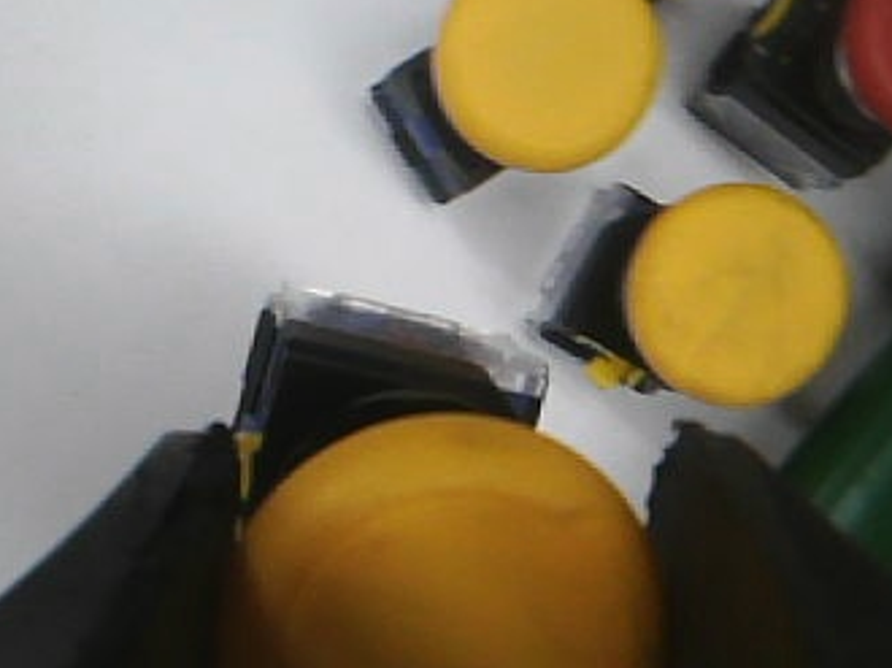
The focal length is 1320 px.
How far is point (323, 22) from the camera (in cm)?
28.6
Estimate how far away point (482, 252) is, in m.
0.290
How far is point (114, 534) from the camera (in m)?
0.101
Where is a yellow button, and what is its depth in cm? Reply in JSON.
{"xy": [441, 634], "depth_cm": 11.0}
